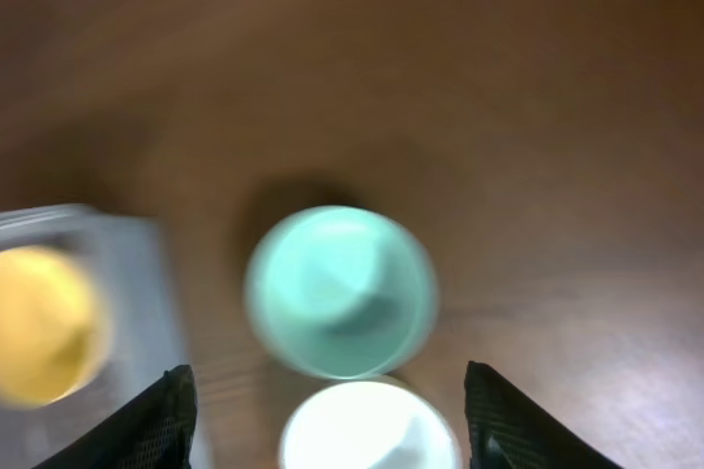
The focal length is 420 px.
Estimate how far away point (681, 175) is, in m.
0.30
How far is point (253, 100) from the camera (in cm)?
33.9
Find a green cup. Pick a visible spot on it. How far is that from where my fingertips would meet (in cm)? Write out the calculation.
Where the fingertips would meet: at (320, 388), depth ≈ 9.5 cm
Green cup: at (340, 275), depth ≈ 33.6 cm
Ahead = object depth - fingertip depth = 33.6 - 9.5 = 24.1 cm
Right of the fingertips ≈ 1.6 cm
Down from the fingertips ≈ -0.1 cm
Distance = √(ahead² + right² + down²) = √(24.1² + 1.6² + (-0.1)²) = 24.2 cm
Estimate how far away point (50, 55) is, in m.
0.36
